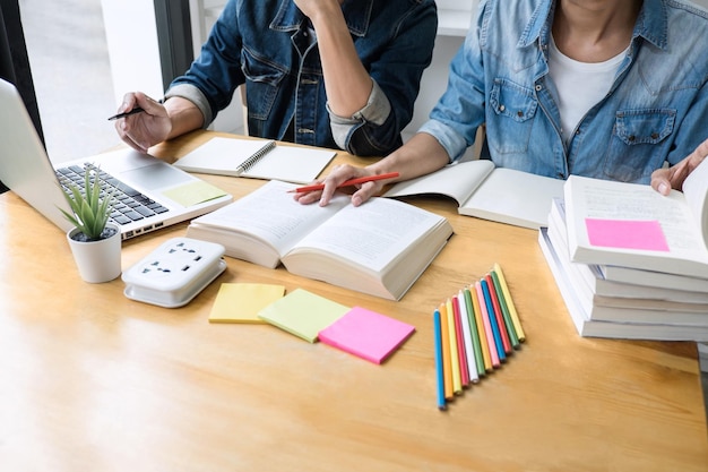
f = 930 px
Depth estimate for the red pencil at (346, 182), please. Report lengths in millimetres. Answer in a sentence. The red pencil at (346, 182) has a depth from the camera of 1185 millimetres.
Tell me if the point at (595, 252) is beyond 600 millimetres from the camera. Yep.
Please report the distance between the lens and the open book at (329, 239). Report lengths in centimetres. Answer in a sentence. The estimated depth of the open book at (329, 239) from the camera is 104.1 centimetres.
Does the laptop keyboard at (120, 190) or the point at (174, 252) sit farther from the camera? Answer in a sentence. Between the laptop keyboard at (120, 190) and the point at (174, 252), the greater distance from the camera belongs to the laptop keyboard at (120, 190).
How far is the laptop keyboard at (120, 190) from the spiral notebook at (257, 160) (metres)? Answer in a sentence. A straight line from the laptop keyboard at (120, 190) to the spiral notebook at (257, 160) would be 0.223 metres long.
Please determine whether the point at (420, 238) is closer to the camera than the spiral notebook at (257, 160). Yep.
